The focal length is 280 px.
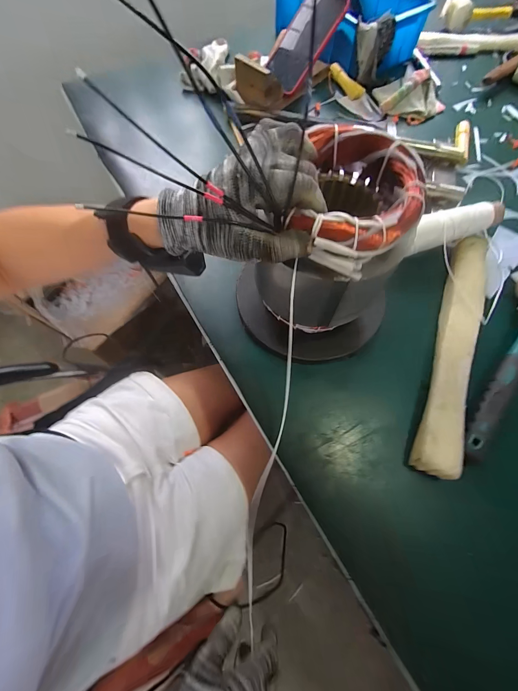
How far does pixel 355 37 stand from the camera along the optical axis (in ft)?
1.743

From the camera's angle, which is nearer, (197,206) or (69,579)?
(197,206)

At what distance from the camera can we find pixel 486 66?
0.650 m

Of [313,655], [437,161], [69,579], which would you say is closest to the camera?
[69,579]

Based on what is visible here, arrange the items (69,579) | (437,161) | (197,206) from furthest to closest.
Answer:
(437,161), (69,579), (197,206)

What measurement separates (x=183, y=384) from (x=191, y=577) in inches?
11.99

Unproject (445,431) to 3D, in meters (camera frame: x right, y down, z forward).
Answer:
(0.195, 0.091, 0.280)

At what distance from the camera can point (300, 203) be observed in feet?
0.678

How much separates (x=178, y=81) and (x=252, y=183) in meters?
0.589

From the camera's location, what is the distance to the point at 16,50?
113.8 centimetres

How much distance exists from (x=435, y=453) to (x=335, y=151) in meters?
0.306

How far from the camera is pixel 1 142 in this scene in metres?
1.521

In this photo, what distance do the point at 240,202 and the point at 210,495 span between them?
40.9 cm

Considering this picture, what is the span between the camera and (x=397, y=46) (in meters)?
0.583

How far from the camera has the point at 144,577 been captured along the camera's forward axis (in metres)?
0.343

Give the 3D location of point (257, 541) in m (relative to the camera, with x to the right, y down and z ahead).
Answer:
(-0.003, 0.607, 0.826)

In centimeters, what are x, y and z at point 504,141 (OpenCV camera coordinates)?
(45.8, -37.8, 52.1)

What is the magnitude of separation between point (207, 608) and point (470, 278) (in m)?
0.634

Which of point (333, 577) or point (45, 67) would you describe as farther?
point (45, 67)

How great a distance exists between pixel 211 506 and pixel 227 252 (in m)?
0.376

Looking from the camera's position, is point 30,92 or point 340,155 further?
point 30,92

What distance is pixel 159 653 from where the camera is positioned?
39.8 centimetres

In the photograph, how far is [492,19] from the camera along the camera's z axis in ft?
2.214
